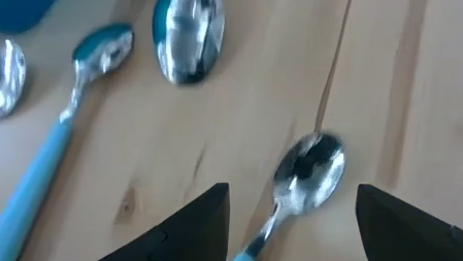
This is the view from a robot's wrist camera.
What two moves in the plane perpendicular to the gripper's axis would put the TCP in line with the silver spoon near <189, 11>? 5.2 cm left, then 5.9 cm up
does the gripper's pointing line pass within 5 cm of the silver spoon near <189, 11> no
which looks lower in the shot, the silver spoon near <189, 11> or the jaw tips the jaw tips
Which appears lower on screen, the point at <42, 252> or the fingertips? the point at <42, 252>
